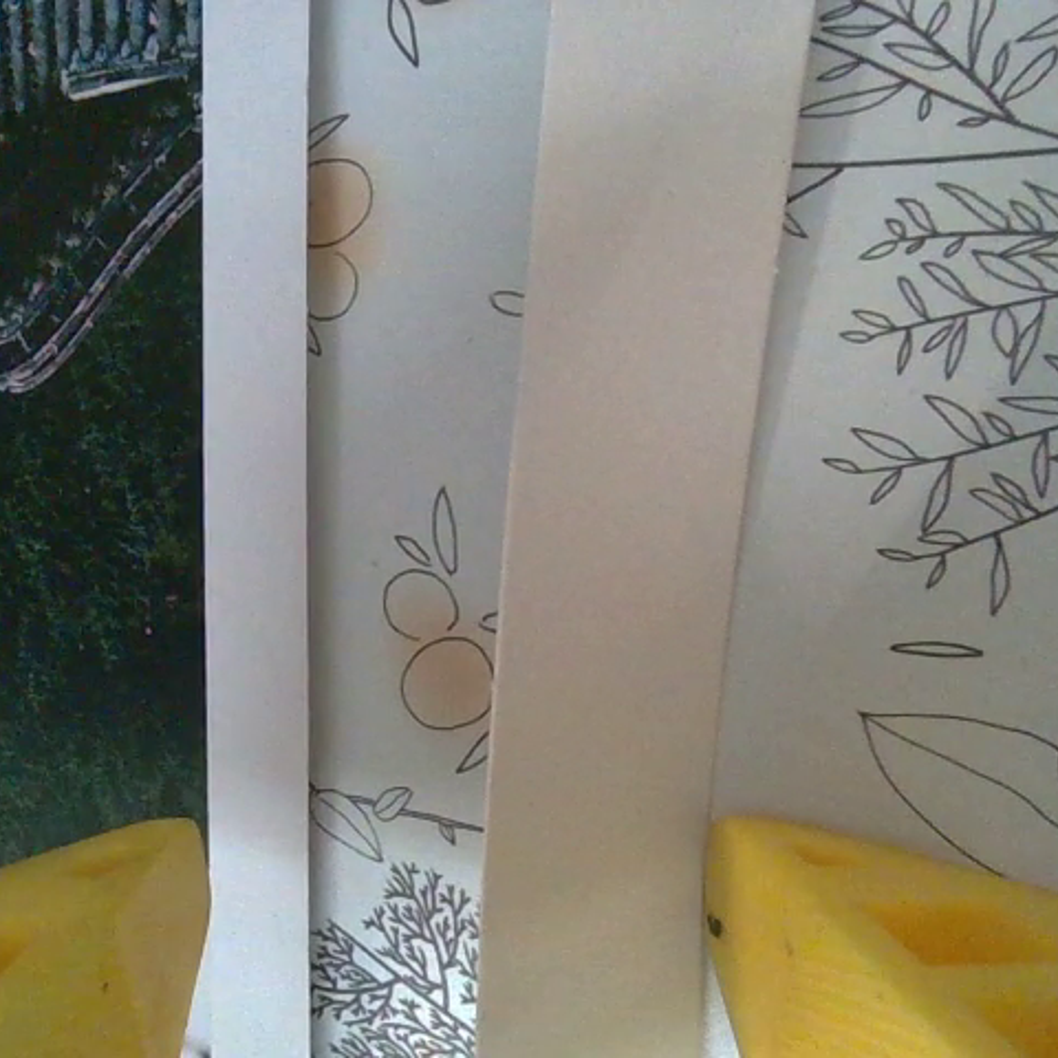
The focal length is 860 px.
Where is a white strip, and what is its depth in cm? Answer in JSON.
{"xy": [671, 98], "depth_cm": 9.0}
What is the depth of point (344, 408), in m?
0.107
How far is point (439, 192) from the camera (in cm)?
10.0
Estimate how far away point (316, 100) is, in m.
0.106
